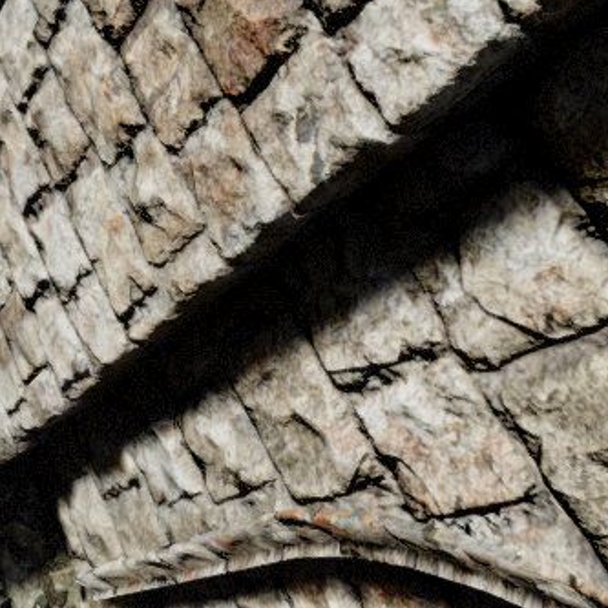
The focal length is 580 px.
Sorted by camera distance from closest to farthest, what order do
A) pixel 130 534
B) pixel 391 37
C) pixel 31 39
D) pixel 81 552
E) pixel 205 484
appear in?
1. pixel 391 37
2. pixel 31 39
3. pixel 205 484
4. pixel 130 534
5. pixel 81 552

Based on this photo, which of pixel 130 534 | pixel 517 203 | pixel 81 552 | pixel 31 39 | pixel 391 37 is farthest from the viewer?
pixel 81 552

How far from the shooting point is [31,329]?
2644 mm

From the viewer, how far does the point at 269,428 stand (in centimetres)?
237

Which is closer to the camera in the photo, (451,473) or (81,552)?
(451,473)

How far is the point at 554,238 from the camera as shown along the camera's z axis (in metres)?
1.57

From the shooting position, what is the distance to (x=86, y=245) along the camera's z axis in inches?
86.5

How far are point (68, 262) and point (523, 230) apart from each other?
168 centimetres

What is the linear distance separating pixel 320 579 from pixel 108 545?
1304 mm

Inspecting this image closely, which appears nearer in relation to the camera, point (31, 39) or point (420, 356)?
point (420, 356)

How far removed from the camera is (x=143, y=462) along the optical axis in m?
2.97

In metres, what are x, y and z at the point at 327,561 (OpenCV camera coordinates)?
(0.07, 1.07, 2.77)

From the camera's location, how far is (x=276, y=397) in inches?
90.4

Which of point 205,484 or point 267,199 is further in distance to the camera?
point 205,484

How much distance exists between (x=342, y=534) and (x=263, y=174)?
4.57 ft

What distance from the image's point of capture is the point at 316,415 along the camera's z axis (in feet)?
7.23

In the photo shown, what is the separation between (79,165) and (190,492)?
1.57 meters

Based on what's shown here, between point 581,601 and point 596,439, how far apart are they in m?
0.45

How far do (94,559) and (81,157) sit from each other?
2554 mm

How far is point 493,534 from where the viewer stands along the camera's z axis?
1.93m

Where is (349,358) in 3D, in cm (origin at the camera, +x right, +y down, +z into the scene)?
(13, 17, 205)

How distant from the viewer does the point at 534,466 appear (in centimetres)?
179

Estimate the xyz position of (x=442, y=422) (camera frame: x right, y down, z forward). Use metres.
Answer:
(0.39, 0.33, 1.92)
